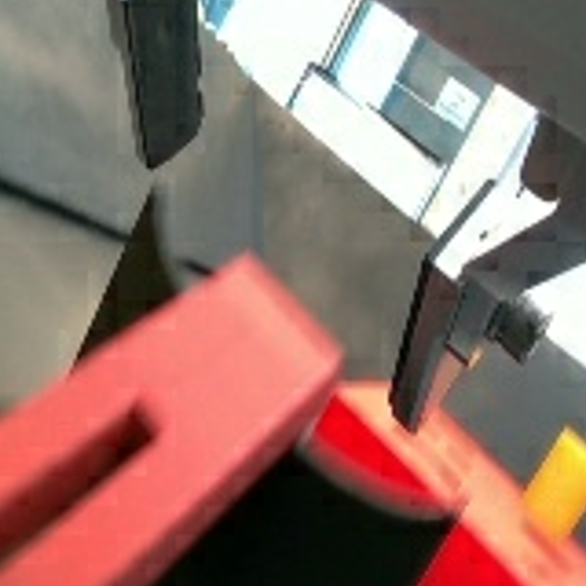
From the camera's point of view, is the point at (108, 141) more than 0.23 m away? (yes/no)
yes
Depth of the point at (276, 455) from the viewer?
0.144 m
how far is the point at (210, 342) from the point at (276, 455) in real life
0.028 m
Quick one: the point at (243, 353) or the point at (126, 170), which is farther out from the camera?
the point at (126, 170)
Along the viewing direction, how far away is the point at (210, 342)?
0.148 m
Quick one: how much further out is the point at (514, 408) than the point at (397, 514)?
0.398 m
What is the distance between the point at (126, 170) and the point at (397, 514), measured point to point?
0.356 m
